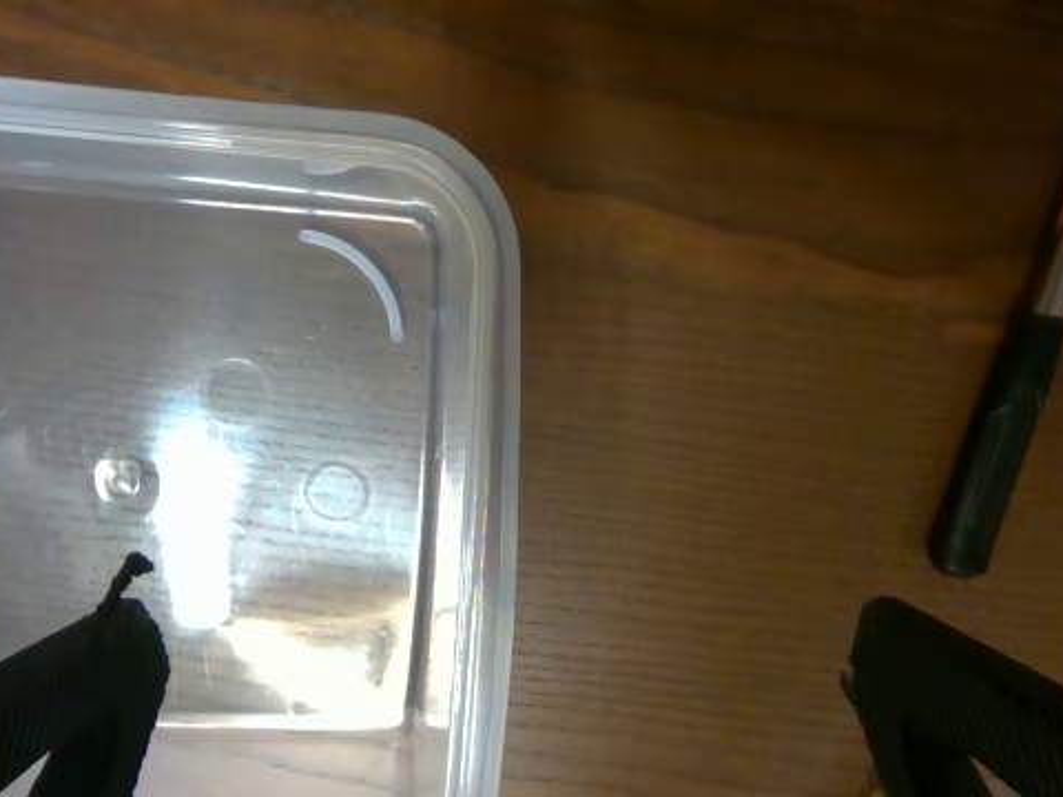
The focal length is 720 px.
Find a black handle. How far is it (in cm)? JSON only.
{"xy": [1022, 375], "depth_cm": 20.7}
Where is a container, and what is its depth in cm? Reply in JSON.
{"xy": [160, 311], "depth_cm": 19.5}
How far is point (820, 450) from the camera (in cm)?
21.7
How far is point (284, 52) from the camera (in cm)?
18.2
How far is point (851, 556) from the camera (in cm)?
22.7
